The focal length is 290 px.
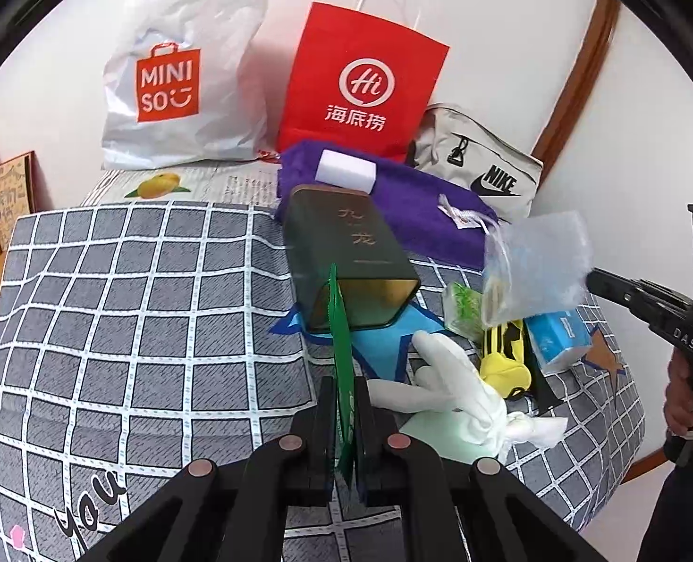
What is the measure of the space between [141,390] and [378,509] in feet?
0.546

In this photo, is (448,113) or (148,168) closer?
(148,168)

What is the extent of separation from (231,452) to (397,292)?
157 millimetres

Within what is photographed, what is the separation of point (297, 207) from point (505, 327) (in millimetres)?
211

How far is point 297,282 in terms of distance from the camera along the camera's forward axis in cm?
23.0

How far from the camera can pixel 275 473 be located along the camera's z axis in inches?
2.22

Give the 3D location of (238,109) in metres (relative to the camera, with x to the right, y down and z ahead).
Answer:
(-0.138, -0.229, 0.313)

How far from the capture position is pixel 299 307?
0.225 metres

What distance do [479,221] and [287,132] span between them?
351 millimetres

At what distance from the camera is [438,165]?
0.496 meters

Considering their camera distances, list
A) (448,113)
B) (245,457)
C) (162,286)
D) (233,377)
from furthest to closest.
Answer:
1. (448,113)
2. (162,286)
3. (233,377)
4. (245,457)

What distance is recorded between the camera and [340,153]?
15.88 inches

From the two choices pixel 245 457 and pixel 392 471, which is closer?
pixel 392 471

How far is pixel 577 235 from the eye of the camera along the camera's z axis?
0.516ft

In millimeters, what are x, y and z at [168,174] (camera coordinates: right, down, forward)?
(-238, -151, 322)

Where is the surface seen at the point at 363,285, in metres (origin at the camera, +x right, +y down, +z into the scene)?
(0.011, 0.003, 0.194)

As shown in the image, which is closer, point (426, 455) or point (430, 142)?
point (426, 455)

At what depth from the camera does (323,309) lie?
200mm

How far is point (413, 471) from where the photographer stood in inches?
2.25

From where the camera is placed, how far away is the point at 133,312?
6.97 inches

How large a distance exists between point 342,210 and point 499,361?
17.7cm

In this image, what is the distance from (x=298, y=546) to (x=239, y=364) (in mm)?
122

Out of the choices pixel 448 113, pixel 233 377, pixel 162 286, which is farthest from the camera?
pixel 448 113
